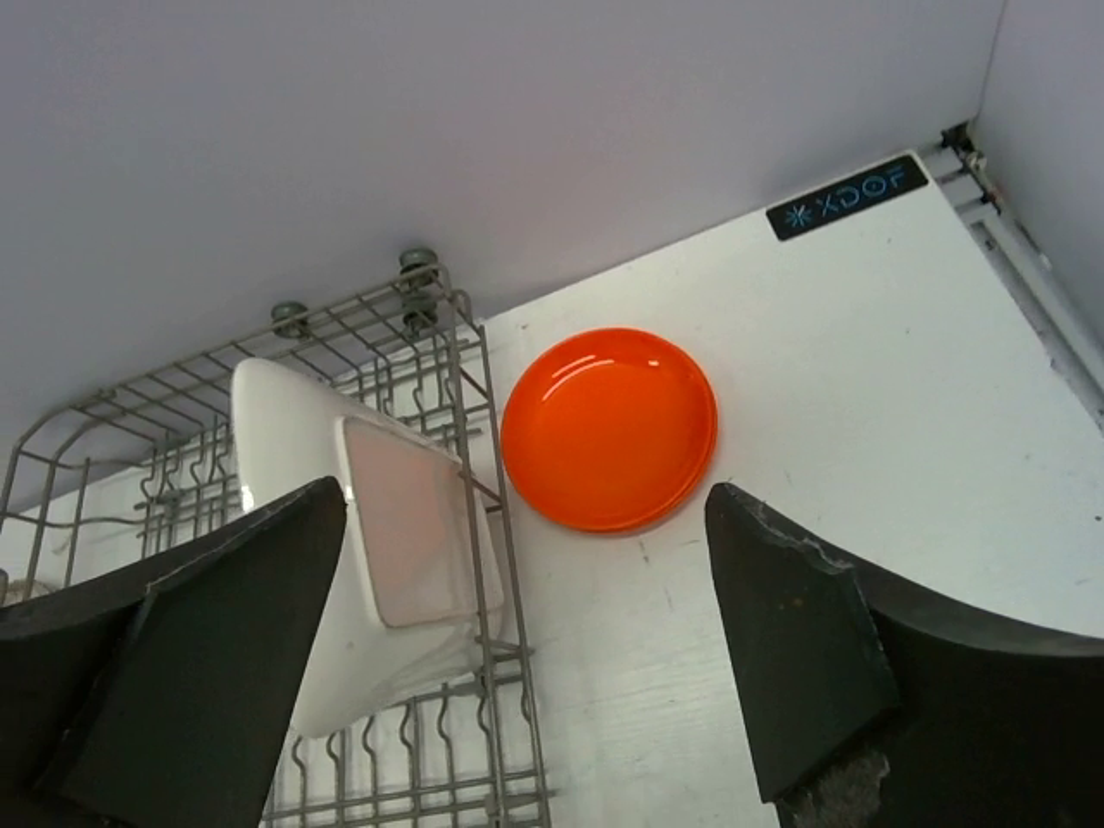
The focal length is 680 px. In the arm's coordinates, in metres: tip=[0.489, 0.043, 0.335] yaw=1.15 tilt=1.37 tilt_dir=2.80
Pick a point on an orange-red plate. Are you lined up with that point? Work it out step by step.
Orange-red plate: pixel (611, 414)
Where the gripper would land if lowered vertically: (726, 666)
Gap right in the image: about -0.061 m
Gap up in the image: about 0.172 m
Image right, in the arm's axes = (cos(yaw), sin(yaw)) = (cos(1.15), sin(1.15)) = (0.408, 0.913)
Image up, in the arm's axes = (-sin(yaw), cos(yaw)) = (-0.913, 0.408)
Move = gap right * image right + gap up * image up = -0.061 * (0.408, 0.913) + 0.172 * (-0.913, 0.408) = (-0.182, 0.014) m
New position = tip + move = (0.489, 0.043) + (-0.182, 0.014) = (0.307, 0.057) m
Distance to move = sqrt((-0.182)^2 + 0.014^2) = 0.183 m
Lined up (within 0.02 m)? 0.183 >= 0.02, so no
